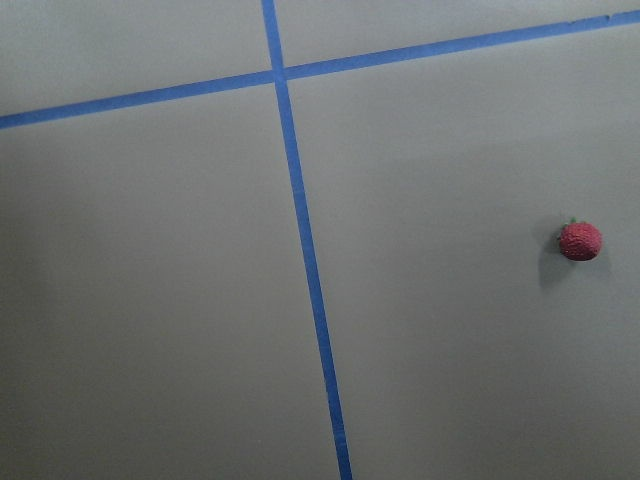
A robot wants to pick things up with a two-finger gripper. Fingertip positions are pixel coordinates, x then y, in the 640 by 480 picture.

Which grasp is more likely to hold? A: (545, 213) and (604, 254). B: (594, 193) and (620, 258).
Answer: A

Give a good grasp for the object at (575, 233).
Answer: [[567, 271], [577, 208]]

